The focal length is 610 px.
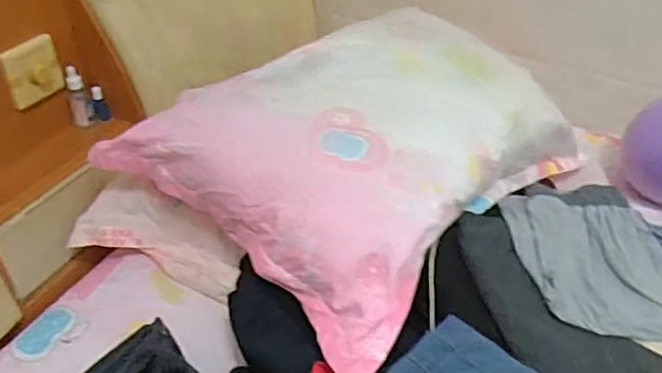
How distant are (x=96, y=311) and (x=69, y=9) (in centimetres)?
47.5

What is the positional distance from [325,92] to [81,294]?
1.513 ft

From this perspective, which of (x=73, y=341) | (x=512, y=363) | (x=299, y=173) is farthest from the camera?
(x=73, y=341)

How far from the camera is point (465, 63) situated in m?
0.916

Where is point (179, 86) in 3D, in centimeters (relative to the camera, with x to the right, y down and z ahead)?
(-25.3, -16.6, 102.9)

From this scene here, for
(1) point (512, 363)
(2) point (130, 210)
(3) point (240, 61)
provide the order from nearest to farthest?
(1) point (512, 363) < (2) point (130, 210) < (3) point (240, 61)

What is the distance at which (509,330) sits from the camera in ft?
2.196

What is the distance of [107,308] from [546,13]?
110.5 centimetres

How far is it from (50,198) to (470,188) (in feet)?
1.976

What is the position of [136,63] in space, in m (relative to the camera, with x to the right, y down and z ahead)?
(-0.309, -0.196, 0.989)

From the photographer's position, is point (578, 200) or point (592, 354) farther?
point (578, 200)

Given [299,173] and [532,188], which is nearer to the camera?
[299,173]

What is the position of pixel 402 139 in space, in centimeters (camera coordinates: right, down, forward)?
(8.8, -5.8, 75.7)

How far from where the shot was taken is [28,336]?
83.8 cm

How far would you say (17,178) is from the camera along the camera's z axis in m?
0.937

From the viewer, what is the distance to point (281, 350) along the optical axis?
757 millimetres

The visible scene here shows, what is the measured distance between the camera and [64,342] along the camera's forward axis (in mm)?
822

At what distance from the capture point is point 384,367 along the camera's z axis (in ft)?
2.133

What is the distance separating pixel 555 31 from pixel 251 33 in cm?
68.2

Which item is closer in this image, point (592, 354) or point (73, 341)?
point (592, 354)

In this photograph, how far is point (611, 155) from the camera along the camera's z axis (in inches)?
48.32

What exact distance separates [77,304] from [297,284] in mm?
371

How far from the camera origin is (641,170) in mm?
1102
